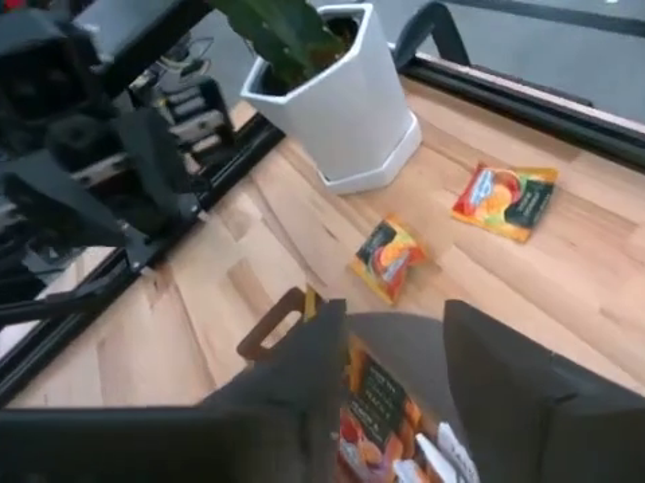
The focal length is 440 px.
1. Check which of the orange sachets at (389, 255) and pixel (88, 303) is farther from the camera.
Pixel (88, 303).
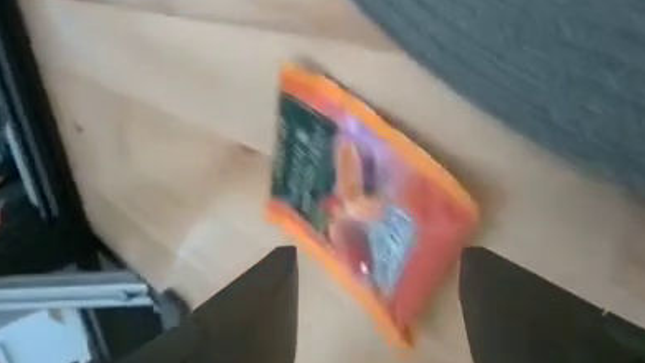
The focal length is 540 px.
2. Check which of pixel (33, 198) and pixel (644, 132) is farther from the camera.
Pixel (33, 198).
